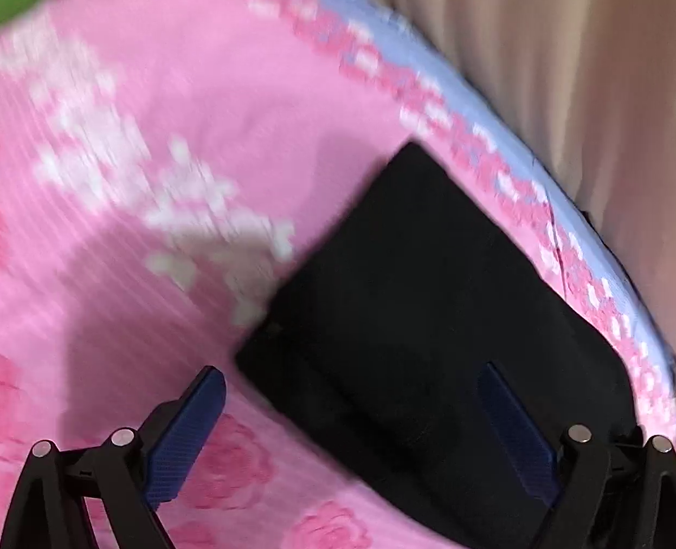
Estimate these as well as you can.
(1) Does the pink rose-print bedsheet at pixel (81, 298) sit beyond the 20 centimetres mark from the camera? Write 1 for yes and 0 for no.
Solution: 0
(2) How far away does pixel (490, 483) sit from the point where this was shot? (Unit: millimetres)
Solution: 135 millimetres.
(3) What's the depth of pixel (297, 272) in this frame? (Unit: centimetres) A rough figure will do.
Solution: 15 centimetres.
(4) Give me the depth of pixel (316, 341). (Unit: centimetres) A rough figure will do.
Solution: 13 centimetres.
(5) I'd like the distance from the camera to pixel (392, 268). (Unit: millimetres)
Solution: 166 millimetres.
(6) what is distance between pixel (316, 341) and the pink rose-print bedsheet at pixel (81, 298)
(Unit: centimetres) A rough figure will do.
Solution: 10 centimetres.
